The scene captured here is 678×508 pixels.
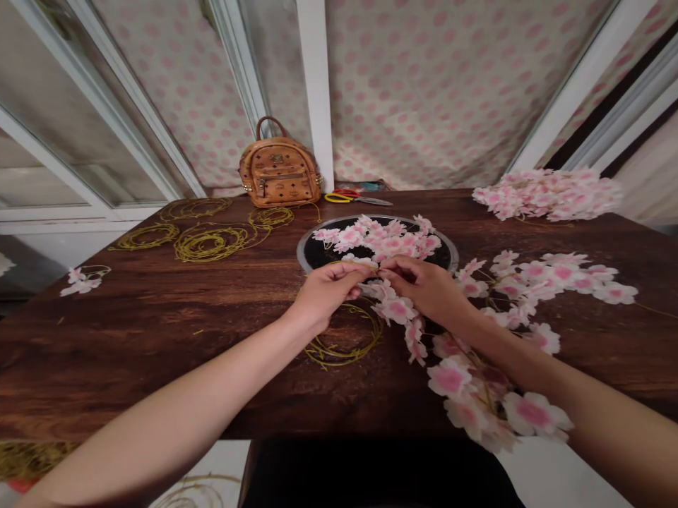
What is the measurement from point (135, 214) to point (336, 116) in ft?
2.775

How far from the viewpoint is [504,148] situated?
70.7 centimetres

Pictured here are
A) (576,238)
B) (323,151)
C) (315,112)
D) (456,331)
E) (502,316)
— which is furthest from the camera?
(323,151)

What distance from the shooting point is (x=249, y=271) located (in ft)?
1.320

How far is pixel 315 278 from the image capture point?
27.4cm

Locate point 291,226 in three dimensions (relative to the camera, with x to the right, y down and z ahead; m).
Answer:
(-0.117, -0.088, 0.524)

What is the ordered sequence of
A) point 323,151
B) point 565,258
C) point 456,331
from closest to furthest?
point 456,331, point 565,258, point 323,151

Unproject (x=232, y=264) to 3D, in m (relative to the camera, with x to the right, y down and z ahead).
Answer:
(-0.207, 0.027, 0.419)

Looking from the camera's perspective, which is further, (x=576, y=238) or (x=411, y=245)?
(x=576, y=238)

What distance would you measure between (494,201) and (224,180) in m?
0.809

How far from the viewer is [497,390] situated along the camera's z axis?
0.218 m

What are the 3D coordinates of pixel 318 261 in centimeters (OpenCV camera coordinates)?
(-4.1, 2.0, 42.4)

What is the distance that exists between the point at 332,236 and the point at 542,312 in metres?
0.357

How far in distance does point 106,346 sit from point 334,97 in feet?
2.735

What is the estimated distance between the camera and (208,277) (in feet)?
1.289

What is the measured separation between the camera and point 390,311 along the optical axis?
261 millimetres

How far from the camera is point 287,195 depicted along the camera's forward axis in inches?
22.33

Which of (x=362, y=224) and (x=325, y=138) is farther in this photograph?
(x=325, y=138)

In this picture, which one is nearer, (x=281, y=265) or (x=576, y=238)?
(x=281, y=265)

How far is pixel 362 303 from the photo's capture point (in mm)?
336

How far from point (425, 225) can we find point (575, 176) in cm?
35.2

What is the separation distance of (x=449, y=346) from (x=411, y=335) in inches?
2.14

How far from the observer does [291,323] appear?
22.9 cm
